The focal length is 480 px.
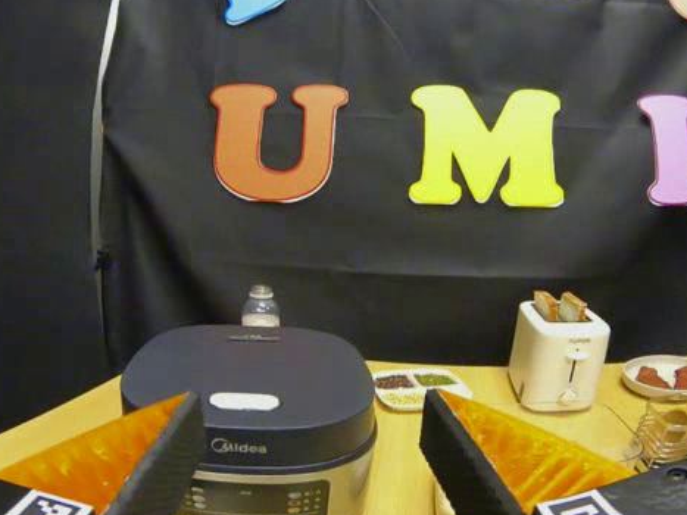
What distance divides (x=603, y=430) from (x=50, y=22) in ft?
4.510

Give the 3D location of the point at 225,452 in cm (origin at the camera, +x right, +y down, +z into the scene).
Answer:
(-7.8, 15.4, 29.0)

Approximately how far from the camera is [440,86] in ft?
3.058

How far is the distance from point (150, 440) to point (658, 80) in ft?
3.933

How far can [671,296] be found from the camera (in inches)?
35.36

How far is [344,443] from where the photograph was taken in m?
0.317

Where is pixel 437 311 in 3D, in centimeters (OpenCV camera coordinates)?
(19.9, 13.3, 98.0)

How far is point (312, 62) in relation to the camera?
96.5 centimetres

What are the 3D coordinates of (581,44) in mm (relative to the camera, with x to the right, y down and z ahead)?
(558, -531, 873)

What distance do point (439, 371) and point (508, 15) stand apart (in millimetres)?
879

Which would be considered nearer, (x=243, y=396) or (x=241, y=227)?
(x=243, y=396)

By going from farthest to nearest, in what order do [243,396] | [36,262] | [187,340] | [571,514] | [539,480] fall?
1. [36,262]
2. [187,340]
3. [243,396]
4. [539,480]
5. [571,514]

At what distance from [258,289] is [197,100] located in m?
0.555

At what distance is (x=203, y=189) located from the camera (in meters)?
1.008

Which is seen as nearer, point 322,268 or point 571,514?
point 571,514

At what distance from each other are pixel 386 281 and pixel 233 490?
720 mm

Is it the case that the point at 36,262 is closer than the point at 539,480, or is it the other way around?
the point at 539,480

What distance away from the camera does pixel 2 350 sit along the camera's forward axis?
815mm

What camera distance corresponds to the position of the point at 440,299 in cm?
97.6

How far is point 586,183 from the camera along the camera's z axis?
91.4 cm

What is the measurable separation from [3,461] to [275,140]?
0.865 m

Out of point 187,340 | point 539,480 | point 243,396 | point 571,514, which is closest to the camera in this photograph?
point 571,514

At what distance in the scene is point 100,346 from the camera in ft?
3.474
